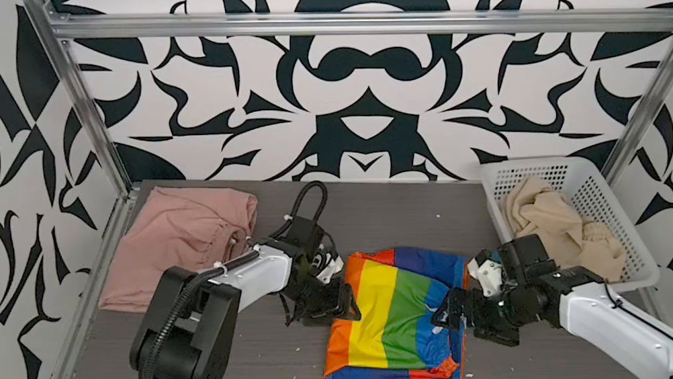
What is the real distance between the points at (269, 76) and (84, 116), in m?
0.416
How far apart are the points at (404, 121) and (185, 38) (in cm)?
49.3
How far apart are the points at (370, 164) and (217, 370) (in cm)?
77.6
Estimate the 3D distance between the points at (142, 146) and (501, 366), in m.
0.931
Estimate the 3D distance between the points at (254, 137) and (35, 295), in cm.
55.5
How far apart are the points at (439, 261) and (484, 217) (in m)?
0.178
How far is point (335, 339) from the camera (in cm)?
94.1
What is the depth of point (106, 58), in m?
1.027
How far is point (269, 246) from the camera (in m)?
0.760
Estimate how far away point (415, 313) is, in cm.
96.2
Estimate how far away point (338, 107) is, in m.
1.135
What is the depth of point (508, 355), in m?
0.956
